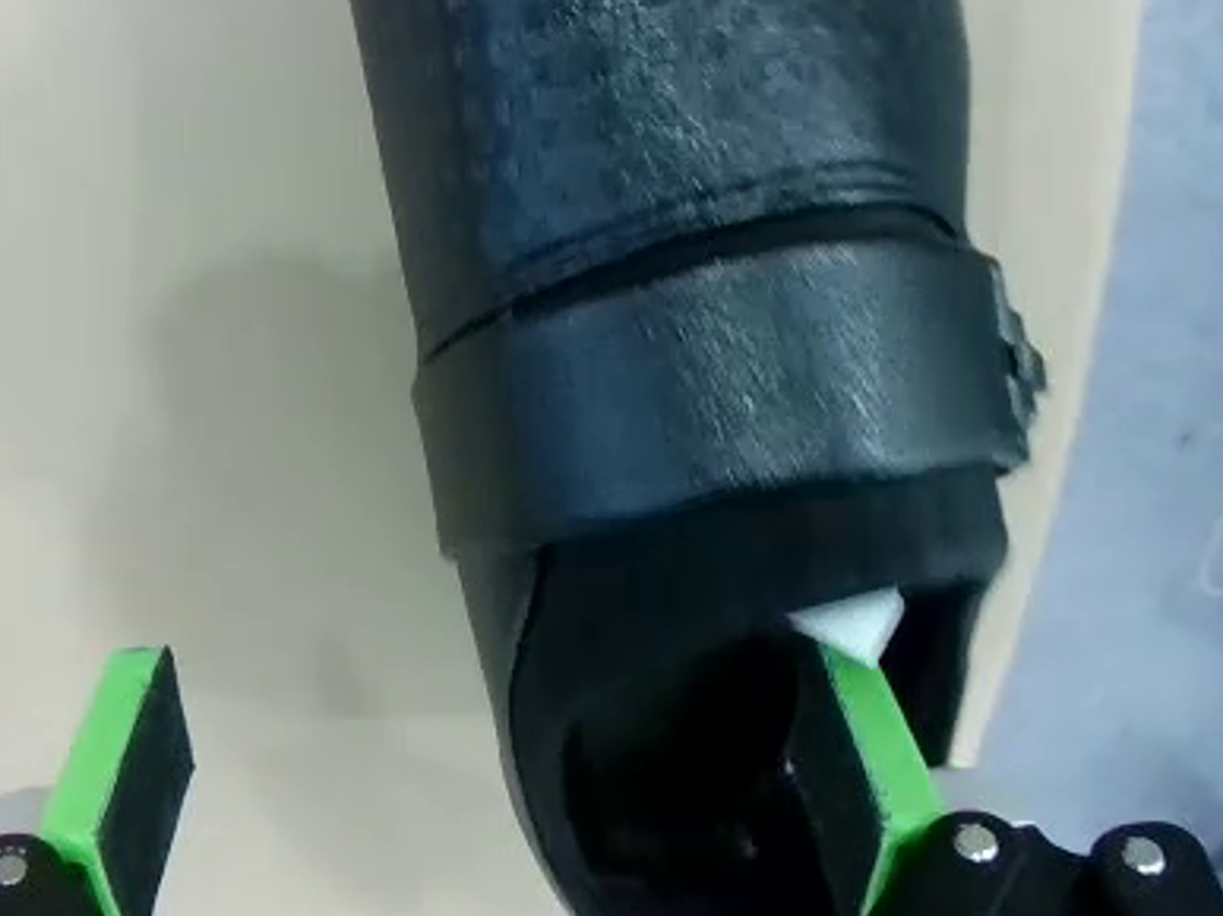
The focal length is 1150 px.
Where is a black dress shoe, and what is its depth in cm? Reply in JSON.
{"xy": [649, 159], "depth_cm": 10.9}
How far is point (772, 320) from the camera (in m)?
0.103
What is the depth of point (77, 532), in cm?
20.9
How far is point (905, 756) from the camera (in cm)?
10.3
